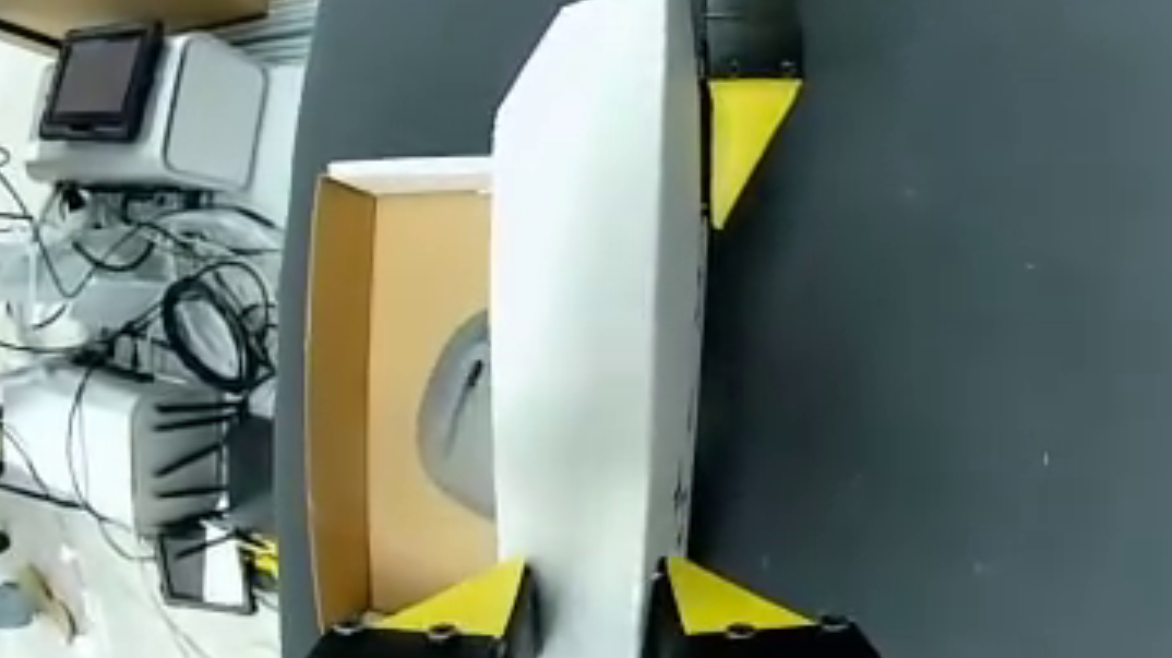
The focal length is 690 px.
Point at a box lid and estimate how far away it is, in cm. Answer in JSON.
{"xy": [594, 486], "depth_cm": 12.6}
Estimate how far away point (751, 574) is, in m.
0.255
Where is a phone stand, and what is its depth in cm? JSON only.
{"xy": [453, 394], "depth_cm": 27.0}
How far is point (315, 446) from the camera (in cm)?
25.1
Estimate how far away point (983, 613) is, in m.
0.236
